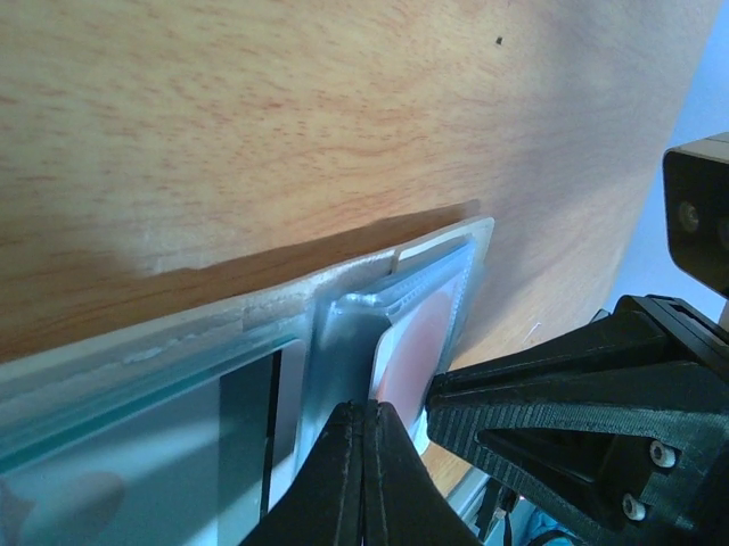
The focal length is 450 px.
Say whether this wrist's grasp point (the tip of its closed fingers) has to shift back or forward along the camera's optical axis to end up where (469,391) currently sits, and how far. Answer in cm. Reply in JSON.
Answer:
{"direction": "forward", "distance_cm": 4.6}

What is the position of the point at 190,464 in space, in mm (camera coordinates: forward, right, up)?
(77, -29, -34)

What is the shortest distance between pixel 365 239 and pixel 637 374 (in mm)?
89

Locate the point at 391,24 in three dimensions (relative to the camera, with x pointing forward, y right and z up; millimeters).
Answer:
(87, 6, 48)

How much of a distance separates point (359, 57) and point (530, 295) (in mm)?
199

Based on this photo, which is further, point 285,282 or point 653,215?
point 653,215

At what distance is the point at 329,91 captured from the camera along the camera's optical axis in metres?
0.081

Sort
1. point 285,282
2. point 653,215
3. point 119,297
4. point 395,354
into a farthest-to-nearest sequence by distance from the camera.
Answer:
point 653,215 > point 395,354 > point 285,282 > point 119,297

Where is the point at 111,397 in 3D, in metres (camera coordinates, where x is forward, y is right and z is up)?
(0.063, -0.035, -0.018)

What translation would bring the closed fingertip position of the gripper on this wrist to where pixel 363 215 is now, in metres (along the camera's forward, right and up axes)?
(0.006, 0.000, 0.046)

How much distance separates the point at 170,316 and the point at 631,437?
131 millimetres

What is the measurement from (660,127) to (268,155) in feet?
1.562

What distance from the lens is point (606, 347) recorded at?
14.2cm

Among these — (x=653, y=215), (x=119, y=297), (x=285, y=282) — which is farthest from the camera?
(x=653, y=215)

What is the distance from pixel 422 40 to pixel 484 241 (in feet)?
0.240

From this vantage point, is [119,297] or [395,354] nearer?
[119,297]

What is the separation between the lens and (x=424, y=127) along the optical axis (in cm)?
10.8

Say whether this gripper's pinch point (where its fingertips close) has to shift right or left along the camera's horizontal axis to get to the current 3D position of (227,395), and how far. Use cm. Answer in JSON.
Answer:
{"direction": "left", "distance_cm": 2.4}

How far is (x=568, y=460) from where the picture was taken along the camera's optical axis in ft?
0.499

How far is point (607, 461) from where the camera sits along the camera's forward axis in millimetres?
139

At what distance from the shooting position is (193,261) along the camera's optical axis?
0.071 meters

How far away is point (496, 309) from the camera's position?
0.681ft

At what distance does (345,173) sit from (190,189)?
0.114 ft

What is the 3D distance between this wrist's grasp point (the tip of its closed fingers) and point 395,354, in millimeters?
21

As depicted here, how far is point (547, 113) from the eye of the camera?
0.171 m

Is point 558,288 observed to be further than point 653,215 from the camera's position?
No

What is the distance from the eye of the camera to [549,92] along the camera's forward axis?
0.166 metres
